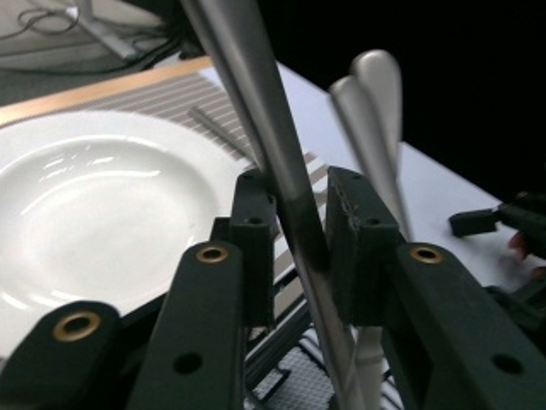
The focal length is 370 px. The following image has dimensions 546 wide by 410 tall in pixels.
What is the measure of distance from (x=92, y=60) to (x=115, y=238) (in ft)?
5.383

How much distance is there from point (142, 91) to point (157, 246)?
0.709 feet

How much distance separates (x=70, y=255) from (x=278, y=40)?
1426mm

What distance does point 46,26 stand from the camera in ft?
5.601

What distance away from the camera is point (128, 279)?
244mm

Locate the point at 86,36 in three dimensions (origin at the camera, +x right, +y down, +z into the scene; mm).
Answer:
(-873, -786, 1724)

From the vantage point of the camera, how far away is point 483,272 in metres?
0.334

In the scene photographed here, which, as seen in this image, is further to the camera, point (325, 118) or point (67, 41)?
point (67, 41)

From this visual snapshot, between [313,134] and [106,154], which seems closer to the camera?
[106,154]

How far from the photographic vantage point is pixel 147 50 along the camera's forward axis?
5.779 feet

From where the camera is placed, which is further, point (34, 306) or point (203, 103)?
point (203, 103)

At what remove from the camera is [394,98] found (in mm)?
141

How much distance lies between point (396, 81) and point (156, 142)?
0.722ft

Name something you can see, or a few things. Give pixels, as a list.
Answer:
- metal utensil [255,94]

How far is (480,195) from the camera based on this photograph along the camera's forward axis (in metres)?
0.415

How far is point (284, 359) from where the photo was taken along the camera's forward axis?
0.760ft

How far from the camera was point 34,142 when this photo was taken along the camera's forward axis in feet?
0.899

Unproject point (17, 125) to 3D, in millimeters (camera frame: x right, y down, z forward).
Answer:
(-190, -59, 275)
